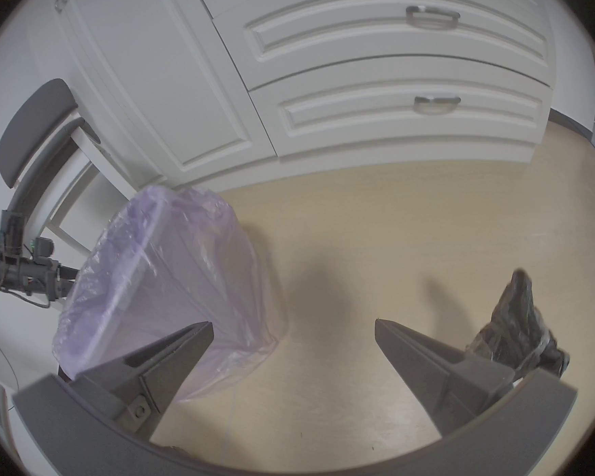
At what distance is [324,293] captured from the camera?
29.0 cm

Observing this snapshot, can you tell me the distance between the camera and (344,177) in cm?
44.4

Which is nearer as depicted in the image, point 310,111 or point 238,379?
point 238,379

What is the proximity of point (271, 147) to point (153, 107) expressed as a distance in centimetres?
36.7

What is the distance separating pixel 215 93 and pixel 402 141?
45.7 cm

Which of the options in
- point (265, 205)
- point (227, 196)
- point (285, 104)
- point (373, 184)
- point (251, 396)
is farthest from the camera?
point (227, 196)

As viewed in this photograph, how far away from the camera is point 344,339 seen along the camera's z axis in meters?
0.237

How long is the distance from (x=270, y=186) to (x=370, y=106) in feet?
1.134

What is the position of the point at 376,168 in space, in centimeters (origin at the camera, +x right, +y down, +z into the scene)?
(21.1, -18.2, 42.7)

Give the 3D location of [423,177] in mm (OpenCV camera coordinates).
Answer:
(307, -145, 364)

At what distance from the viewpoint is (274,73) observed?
0.275 meters

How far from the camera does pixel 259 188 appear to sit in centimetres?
54.0

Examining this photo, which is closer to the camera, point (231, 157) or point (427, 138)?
point (427, 138)

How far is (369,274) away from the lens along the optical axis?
28.3cm

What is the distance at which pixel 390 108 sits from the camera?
0.982 ft

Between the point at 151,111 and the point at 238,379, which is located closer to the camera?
the point at 238,379

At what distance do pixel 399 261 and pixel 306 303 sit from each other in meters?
0.175

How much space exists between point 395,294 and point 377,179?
284 mm

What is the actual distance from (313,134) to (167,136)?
437 millimetres

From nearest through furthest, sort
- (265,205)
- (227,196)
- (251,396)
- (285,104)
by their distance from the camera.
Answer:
(251,396), (285,104), (265,205), (227,196)

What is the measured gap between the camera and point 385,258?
28.9cm

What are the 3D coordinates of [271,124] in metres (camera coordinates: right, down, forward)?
(-0.059, -0.272, 0.373)

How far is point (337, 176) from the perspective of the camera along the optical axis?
1.488 feet
